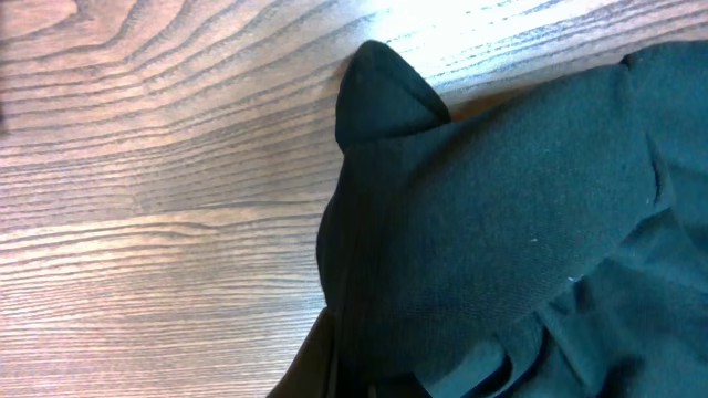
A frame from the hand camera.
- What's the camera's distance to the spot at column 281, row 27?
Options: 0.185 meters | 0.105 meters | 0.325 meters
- 0.185 meters
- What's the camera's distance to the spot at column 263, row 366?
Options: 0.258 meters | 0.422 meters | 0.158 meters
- 0.258 meters
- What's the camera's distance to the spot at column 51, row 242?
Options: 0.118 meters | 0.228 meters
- 0.228 meters
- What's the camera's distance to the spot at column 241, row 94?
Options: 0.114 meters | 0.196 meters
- 0.196 meters
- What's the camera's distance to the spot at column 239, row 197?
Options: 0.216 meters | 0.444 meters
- 0.216 meters
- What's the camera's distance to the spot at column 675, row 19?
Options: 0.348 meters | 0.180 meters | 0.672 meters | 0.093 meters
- 0.180 meters
